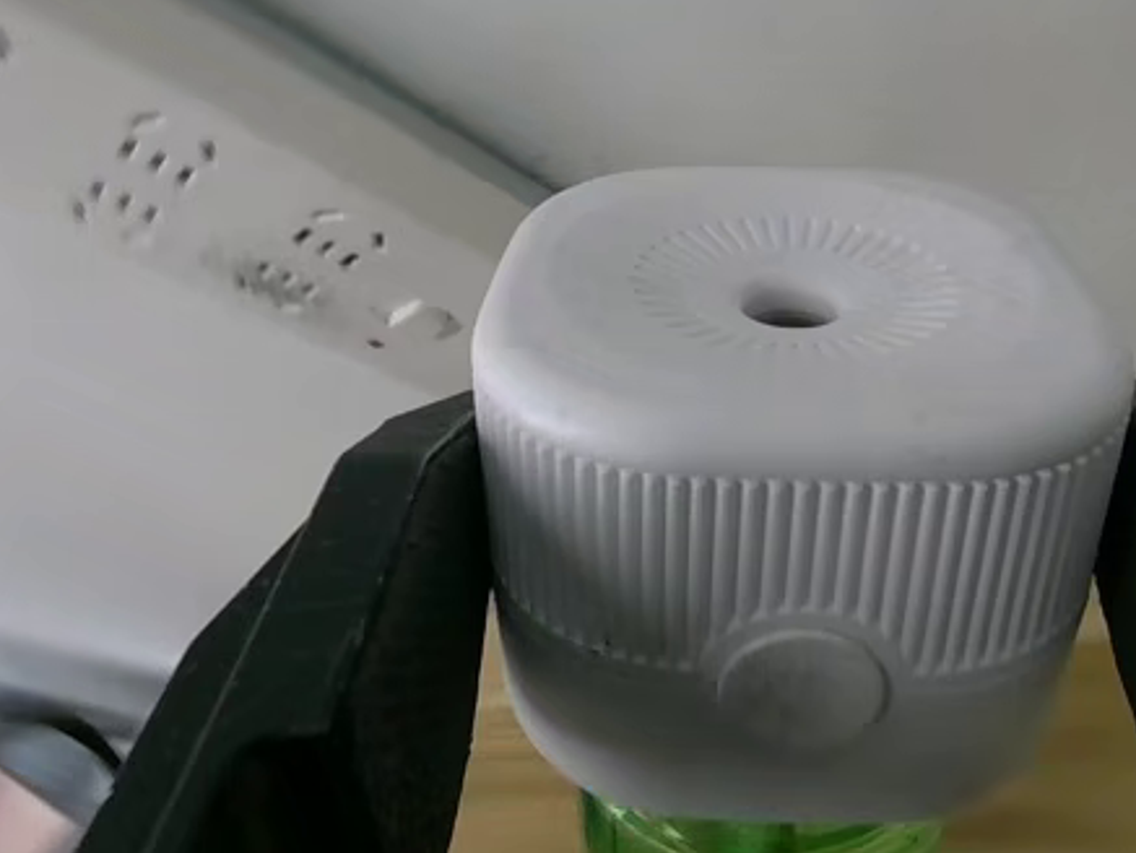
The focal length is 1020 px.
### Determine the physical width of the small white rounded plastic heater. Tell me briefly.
Probably around 4.9 cm.

